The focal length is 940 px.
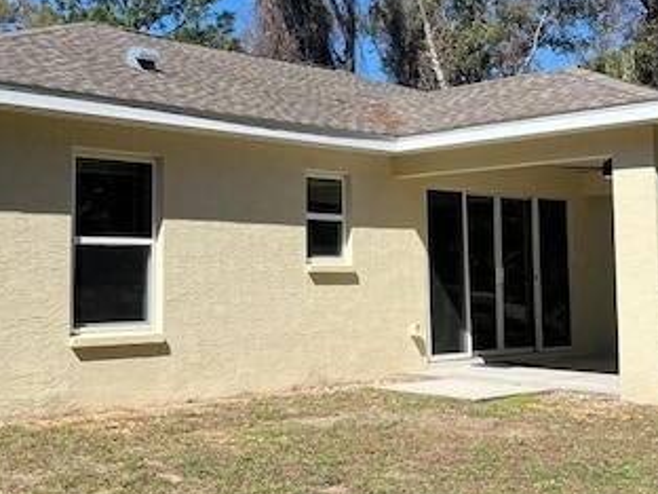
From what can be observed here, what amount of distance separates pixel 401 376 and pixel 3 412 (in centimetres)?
551

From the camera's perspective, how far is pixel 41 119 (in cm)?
881

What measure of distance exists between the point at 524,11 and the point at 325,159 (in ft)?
54.0

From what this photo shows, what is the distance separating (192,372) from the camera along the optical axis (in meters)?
10.1

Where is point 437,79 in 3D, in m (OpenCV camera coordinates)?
(3.11, -4.84, 27.26)

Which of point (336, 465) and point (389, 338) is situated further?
point (389, 338)

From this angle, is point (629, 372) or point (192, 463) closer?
point (192, 463)

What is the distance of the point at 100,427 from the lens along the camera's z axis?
840 centimetres

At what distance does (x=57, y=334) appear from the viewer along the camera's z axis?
29.2ft

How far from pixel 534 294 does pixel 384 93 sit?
3841 mm

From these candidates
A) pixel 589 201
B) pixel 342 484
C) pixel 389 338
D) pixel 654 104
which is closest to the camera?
pixel 342 484

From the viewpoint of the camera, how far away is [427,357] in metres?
12.9

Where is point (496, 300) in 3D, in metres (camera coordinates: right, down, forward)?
(2.39, 0.76, 13.92)

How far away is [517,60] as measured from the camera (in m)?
26.8

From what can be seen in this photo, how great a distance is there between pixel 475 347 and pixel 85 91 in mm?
7235

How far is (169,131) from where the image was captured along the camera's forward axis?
32.1 feet

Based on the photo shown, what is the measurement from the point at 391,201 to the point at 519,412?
3722mm

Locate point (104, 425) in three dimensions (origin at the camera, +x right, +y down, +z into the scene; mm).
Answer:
(-2035, 1607, 8511)

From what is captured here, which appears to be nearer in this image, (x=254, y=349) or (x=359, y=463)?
(x=359, y=463)

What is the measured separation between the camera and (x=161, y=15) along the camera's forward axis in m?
32.6

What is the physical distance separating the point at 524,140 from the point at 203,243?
12.7ft

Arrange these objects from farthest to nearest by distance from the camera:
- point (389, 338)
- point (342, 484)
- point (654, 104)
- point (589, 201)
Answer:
point (589, 201), point (389, 338), point (654, 104), point (342, 484)

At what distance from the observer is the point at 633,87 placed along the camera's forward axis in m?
10.7
